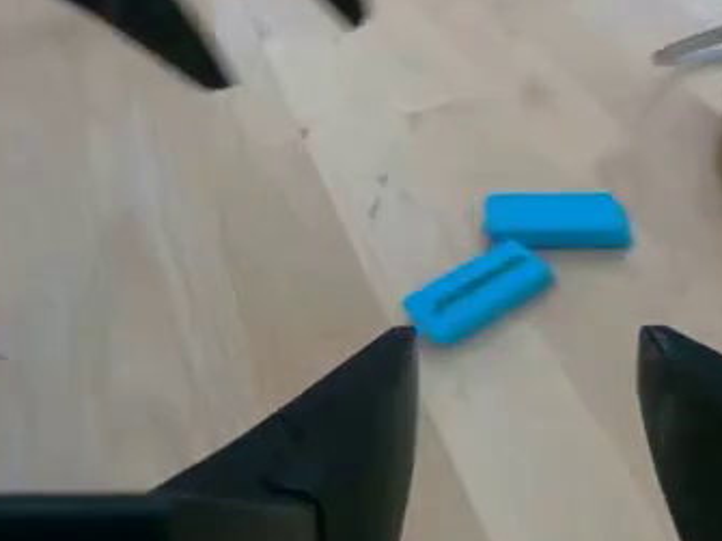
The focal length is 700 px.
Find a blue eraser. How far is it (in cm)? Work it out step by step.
Pixel: (492, 283)
Endpoints: (464, 265), (495, 317)
Span in the image = √((495 - 464)² + (317 - 265)²) = 61 px
Real span ≈ 2.2 cm
Distance = focal length · real span / span in the image = 700 · 2.2 / 61 = 25.2 cm
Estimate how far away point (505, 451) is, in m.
0.214
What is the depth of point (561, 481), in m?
0.207
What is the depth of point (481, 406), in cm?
22.4
